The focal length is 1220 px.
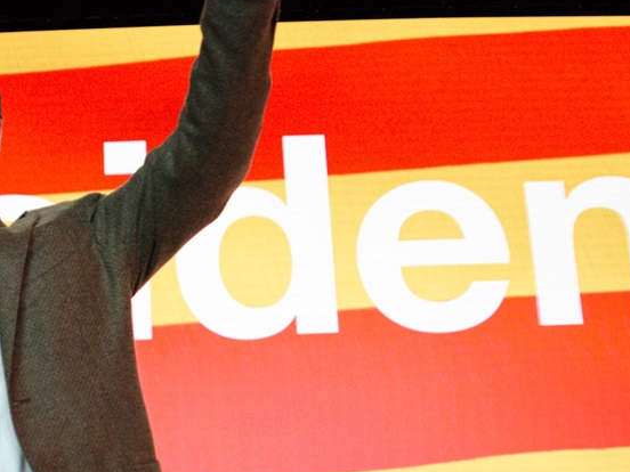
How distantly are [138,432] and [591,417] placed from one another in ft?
6.87

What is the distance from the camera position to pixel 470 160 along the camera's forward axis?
11.3 ft

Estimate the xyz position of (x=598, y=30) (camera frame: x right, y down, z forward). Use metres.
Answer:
(0.80, -0.59, 3.59)

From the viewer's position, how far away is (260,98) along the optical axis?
54.9 inches

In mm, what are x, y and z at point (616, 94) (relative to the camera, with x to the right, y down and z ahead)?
(835, -398, 3537)

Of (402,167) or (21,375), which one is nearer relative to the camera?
(21,375)

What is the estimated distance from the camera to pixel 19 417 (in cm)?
130

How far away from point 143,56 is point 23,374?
2.20 metres

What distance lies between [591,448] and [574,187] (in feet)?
2.34

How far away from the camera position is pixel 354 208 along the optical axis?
11.0 feet

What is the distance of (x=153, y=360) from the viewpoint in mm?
3175

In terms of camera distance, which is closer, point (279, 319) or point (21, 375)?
point (21, 375)

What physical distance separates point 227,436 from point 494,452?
68 centimetres

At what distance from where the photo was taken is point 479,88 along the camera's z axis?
11.5 feet

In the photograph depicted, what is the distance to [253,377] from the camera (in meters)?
3.19

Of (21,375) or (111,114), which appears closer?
(21,375)

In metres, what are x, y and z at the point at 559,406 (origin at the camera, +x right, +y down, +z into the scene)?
(0.62, 0.44, 3.25)

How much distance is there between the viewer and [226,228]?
10.9ft

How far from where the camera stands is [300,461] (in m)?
3.13

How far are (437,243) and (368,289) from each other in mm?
236

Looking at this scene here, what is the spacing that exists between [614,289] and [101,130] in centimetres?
145
